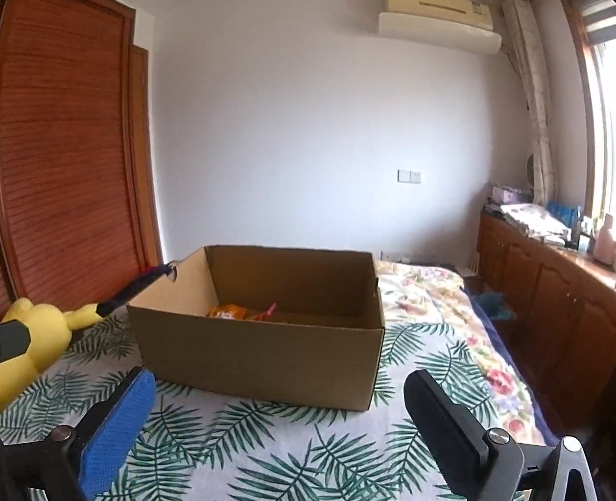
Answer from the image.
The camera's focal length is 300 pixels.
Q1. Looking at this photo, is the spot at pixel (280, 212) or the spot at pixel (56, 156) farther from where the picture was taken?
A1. the spot at pixel (280, 212)

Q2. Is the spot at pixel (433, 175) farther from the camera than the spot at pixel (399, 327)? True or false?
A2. true

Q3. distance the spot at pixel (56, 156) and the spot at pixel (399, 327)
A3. 1.14 m

